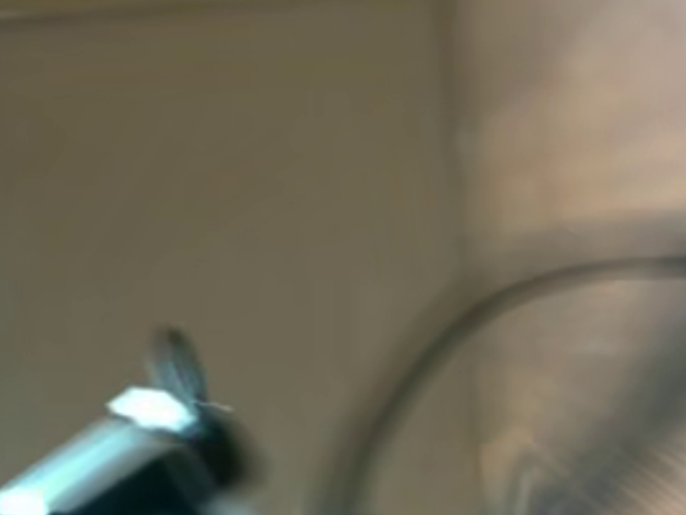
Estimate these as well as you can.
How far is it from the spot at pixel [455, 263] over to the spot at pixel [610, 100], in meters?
0.390 meters

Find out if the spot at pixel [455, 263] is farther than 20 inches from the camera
yes

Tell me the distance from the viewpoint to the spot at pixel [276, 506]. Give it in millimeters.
892 millimeters

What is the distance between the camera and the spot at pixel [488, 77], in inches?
29.7 inches

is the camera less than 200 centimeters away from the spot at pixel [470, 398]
yes

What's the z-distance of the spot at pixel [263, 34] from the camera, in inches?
34.6 inches

